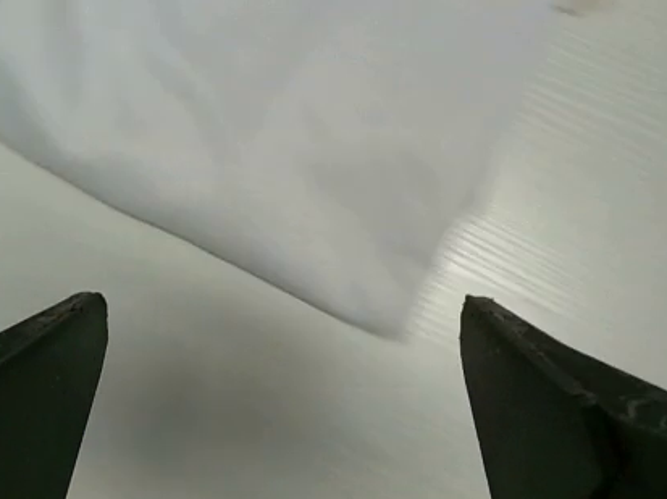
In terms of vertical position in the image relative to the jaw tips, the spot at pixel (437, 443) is further down.
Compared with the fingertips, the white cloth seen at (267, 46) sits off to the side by 0.014 m left.
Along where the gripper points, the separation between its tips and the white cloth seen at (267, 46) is 0.198 m.
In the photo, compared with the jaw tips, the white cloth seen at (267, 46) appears higher.
